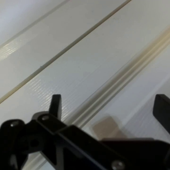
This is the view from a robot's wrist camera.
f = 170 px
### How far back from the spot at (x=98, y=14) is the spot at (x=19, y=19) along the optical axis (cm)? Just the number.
6.1

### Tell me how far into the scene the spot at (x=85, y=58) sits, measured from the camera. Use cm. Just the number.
24.0

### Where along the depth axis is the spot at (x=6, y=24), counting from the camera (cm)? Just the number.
34.9

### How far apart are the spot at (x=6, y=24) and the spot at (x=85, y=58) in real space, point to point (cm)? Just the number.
21.4

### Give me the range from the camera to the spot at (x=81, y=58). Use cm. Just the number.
24.0

